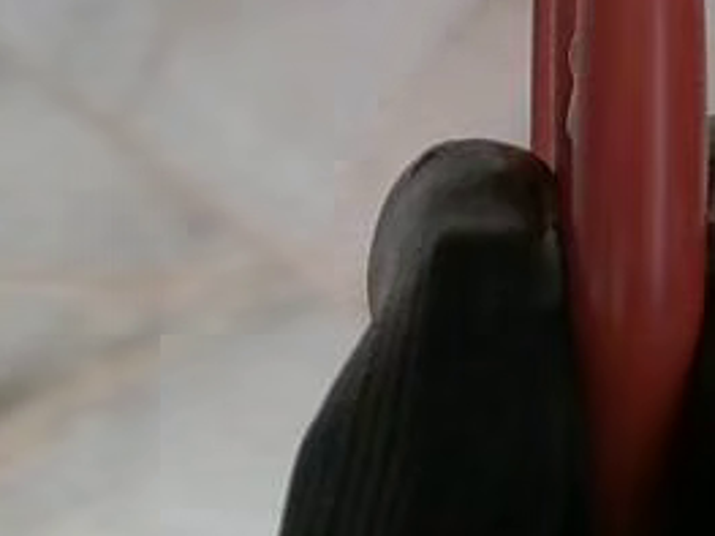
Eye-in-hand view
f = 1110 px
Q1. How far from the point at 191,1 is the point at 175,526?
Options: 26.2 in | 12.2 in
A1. 12.2 in

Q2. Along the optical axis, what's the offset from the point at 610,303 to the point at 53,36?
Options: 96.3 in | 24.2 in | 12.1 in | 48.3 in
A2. 24.2 in

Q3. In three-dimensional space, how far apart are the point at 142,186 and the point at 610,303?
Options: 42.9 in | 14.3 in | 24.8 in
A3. 24.8 in

